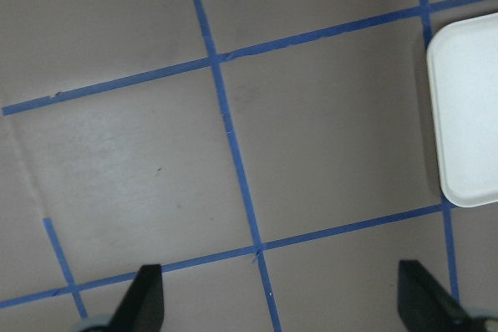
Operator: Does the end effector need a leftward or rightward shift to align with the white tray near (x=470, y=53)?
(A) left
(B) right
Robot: B
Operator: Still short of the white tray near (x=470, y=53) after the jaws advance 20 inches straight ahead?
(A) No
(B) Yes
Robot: A
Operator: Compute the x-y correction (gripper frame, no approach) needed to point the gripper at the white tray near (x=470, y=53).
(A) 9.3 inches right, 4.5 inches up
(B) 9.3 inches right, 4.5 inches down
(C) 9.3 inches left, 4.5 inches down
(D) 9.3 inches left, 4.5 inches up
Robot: A
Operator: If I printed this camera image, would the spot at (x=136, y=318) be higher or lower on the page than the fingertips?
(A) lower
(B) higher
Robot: A
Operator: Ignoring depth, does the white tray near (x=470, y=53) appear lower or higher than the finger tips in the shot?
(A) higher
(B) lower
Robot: A
